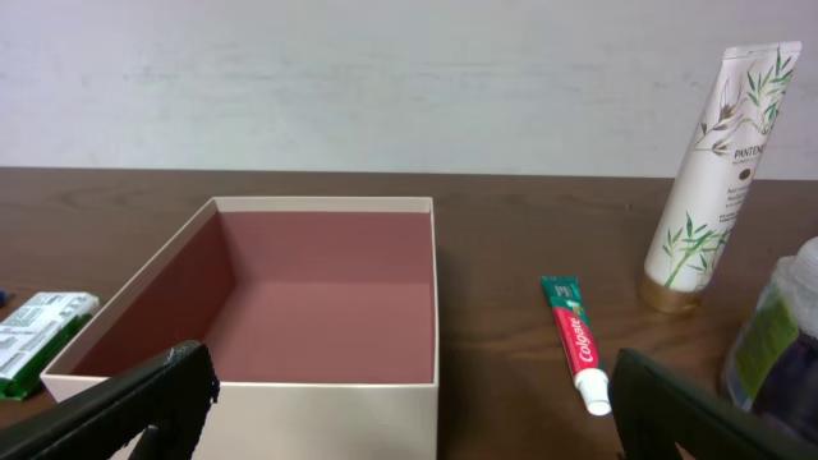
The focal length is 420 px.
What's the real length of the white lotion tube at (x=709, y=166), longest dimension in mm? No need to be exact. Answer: 209 millimetres
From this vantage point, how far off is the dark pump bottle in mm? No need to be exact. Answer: 233 millimetres
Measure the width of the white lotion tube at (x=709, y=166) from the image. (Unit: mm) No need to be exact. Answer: 51 millimetres
